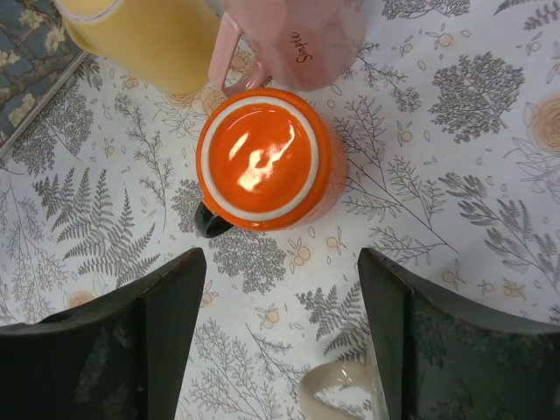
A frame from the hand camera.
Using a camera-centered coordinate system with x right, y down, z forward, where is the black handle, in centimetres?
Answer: -5.4, 0.9, 25.5
